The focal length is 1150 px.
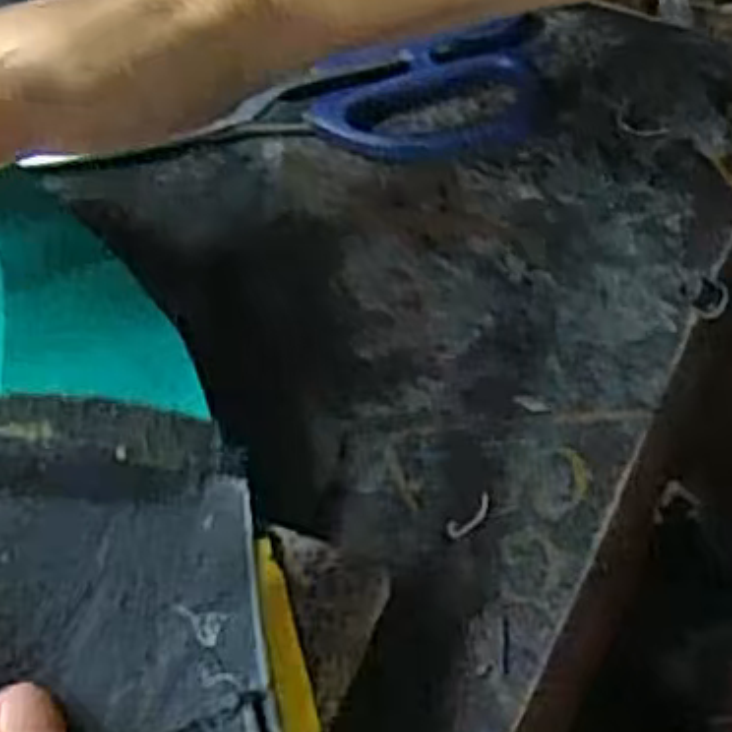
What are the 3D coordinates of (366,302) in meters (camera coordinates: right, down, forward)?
(0.001, -0.021, 0.365)

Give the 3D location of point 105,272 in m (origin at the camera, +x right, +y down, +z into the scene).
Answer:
(-0.079, -0.030, 0.370)

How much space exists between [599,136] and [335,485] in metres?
0.144

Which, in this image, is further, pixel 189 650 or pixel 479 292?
pixel 479 292

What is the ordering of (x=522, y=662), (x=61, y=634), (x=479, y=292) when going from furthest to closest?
1. (x=479, y=292)
2. (x=522, y=662)
3. (x=61, y=634)

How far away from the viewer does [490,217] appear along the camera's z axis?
371 mm

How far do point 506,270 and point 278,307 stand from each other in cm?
7.2

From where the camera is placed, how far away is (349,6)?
0.972 feet

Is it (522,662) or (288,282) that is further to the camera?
(288,282)

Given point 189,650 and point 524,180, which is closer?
point 189,650

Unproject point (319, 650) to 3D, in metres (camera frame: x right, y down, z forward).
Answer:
(-0.010, 0.067, 0.298)

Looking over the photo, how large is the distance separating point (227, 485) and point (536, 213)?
0.492ft

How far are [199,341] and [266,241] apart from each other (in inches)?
1.74

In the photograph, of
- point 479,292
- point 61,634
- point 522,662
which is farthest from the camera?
point 479,292

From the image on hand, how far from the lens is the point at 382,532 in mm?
329

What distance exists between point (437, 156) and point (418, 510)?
0.402ft

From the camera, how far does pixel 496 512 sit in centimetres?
32.3

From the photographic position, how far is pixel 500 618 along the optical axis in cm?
30.9

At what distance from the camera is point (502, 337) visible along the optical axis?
0.350 m

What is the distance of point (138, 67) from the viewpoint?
10.25 inches

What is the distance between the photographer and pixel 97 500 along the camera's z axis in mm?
264

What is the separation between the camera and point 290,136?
404 millimetres

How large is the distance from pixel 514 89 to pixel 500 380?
112mm
